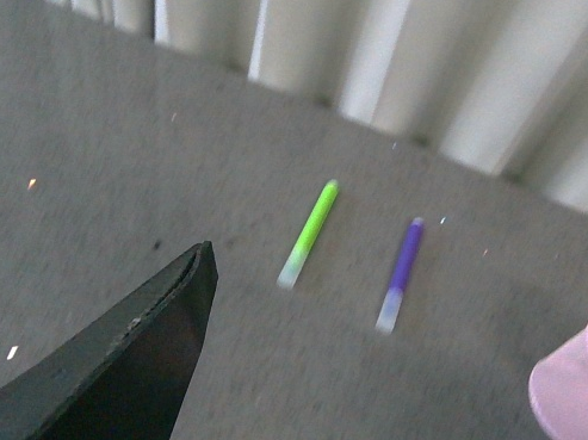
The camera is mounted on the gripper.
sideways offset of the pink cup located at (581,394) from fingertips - 15.7 centimeters right
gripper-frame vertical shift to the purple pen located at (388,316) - 26.7 centimeters down
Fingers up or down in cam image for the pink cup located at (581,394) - down
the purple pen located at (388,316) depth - 43.0 centimeters
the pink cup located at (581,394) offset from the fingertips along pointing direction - 14.1 centimeters
